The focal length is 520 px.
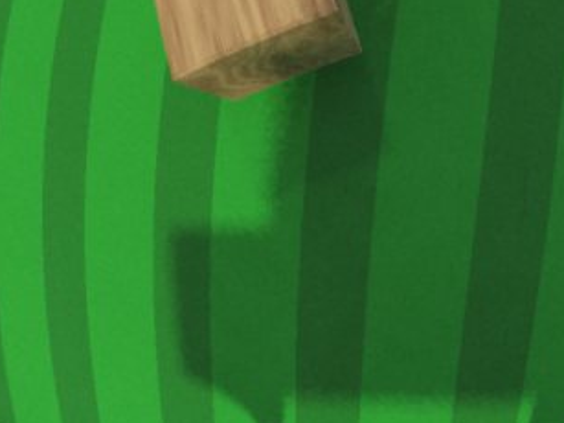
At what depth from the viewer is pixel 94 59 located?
138 millimetres

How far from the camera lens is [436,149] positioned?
0.113m

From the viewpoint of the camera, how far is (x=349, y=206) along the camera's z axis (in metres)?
0.120

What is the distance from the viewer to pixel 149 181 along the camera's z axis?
0.134 meters

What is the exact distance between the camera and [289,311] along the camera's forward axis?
0.413 ft

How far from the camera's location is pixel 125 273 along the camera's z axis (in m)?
0.139

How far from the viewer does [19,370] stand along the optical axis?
0.510 feet
